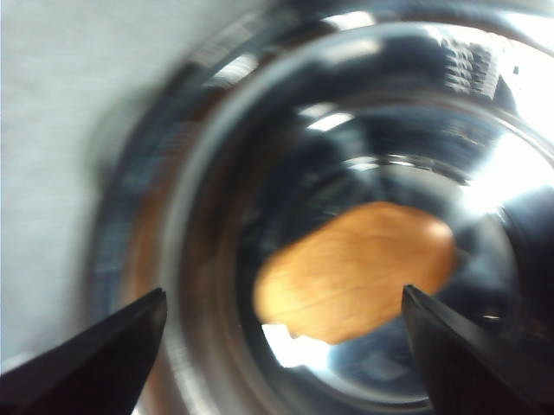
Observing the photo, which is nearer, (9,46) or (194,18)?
(194,18)

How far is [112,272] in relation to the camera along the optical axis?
0.18m

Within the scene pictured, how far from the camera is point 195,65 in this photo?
169 mm

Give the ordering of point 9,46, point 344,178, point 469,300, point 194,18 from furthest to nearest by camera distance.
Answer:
point 9,46, point 194,18, point 344,178, point 469,300

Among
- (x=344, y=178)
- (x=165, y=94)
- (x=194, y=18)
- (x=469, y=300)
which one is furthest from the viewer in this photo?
(x=194, y=18)

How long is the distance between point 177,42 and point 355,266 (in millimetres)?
269

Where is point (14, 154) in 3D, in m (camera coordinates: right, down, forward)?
(-0.271, -0.052, 0.393)

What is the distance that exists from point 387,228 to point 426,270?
0.02 m

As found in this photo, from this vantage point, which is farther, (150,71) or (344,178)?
(150,71)

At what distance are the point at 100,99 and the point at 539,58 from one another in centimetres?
34.2

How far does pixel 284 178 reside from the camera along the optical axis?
22.8cm

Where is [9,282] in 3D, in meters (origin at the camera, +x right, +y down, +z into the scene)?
(-0.262, 0.072, 0.374)

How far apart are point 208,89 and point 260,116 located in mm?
32

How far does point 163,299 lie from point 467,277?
0.494 ft

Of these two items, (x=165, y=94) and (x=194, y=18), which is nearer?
(x=165, y=94)

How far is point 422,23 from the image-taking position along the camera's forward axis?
0.15m

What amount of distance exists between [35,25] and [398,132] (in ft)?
1.33

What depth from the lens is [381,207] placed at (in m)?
0.16

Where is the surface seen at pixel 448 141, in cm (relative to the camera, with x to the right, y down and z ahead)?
(8.0, -3.2, 19.1)

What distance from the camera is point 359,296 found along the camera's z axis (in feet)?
0.51

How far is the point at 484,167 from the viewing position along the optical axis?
18.7cm

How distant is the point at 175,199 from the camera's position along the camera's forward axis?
19.9 centimetres

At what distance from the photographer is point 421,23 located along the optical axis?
153 millimetres
